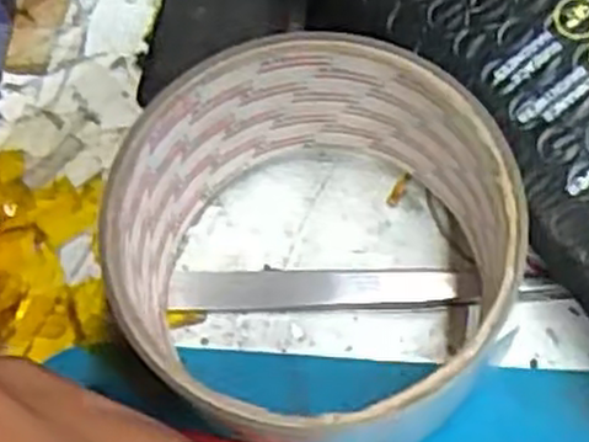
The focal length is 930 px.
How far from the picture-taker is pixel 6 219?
0.785 ft

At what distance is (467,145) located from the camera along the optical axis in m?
0.193

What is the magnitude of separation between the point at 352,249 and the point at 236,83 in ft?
0.188

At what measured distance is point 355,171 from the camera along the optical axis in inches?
9.61

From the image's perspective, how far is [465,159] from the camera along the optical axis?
19.9cm

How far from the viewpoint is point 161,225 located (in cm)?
21.6

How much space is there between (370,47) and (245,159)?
53 mm

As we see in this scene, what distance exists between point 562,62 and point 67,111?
130 mm

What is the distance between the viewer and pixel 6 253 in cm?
23.5

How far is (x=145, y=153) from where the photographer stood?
0.630ft

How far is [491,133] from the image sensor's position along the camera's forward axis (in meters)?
0.183

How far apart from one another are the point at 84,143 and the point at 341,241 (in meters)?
0.073

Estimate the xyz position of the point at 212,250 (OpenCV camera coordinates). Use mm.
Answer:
(-21, 8, 236)

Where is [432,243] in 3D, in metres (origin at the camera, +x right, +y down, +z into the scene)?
(0.035, 0.006, 0.235)

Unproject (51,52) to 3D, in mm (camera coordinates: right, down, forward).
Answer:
(-68, -47, 261)

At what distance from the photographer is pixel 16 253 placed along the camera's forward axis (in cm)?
23.5

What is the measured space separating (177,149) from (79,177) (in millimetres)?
49
